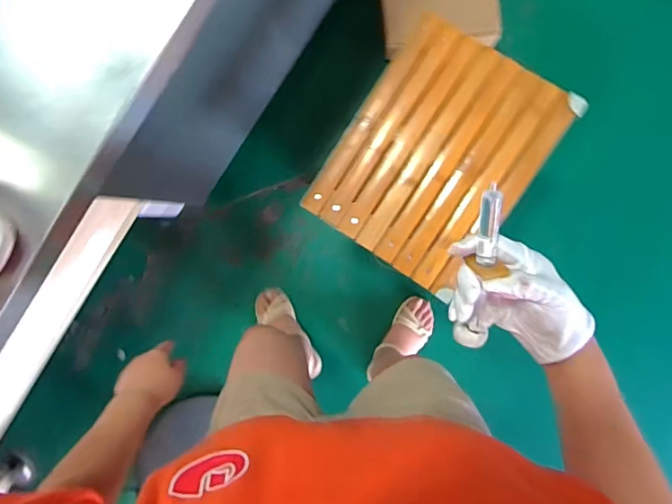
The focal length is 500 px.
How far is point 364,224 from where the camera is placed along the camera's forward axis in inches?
31.33

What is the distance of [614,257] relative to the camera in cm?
183.6

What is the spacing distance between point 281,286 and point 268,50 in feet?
1.983

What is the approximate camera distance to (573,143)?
6.349 ft

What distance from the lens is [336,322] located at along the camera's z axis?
132.3 centimetres

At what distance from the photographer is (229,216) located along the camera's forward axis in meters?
1.344

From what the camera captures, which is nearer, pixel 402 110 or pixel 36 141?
pixel 36 141

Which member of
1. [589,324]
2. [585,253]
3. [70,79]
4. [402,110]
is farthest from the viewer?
[585,253]

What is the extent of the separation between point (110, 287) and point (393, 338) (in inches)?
29.85

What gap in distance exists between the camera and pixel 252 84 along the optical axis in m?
1.061

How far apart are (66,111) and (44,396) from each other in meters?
0.986

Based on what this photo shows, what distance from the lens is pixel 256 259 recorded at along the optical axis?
136.6cm

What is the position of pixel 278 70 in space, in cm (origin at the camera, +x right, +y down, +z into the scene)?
(-13.7, -42.8, 116.7)

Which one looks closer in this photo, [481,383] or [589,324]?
[589,324]

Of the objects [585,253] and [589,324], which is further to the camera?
[585,253]

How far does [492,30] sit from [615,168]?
991 millimetres

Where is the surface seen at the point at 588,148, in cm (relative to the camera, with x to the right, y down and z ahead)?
(97.4, -39.8, 191.5)

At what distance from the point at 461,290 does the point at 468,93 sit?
42.9 cm

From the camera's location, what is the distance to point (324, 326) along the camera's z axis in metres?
1.334

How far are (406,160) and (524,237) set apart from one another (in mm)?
1387

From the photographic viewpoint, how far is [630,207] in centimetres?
173.9

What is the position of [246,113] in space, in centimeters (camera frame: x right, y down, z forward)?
(-20.5, -31.7, 113.8)

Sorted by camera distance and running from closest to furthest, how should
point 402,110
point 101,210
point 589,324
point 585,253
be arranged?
1. point 589,324
2. point 402,110
3. point 101,210
4. point 585,253
